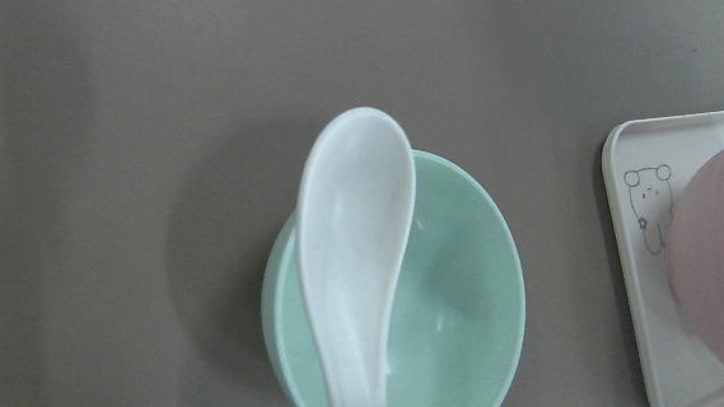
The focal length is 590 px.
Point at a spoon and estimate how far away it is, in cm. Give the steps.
Position in the image: (350, 232)
Edge pixels: (328, 403), (368, 108)
Apparent size = √((368 − 328)² + (403 − 108)²) = 298 px
True size ≈ 8.5 cm
Depth = focal length × true size ÷ apparent size = 590 × 8.5 ÷ 298 = 16.8 cm
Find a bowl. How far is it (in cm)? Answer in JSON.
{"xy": [457, 321], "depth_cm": 30.2}
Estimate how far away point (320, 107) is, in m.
0.317
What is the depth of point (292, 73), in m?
0.313
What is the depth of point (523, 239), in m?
0.373
